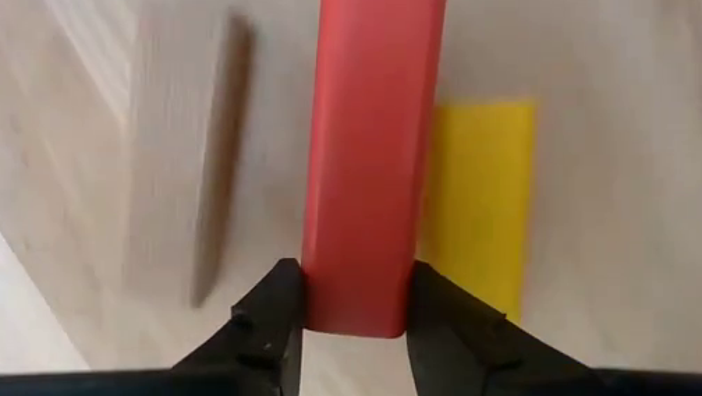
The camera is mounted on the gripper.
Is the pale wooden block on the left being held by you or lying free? Lying free
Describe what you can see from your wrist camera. Two black gripper fingers reach in from the bottom of the view, with a long red block between their tips. A yellow object lies to the right of the red block, and a pale wooden block lies to the left. They are over a light wood-coloured surface, and the picture is somewhat blurry.
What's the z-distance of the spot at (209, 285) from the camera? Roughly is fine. about 14 cm
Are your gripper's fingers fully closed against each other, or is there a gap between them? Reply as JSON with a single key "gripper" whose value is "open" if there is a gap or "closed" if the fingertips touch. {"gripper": "open"}
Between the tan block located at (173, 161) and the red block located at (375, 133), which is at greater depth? the tan block
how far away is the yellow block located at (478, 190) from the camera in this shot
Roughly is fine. about 11 cm
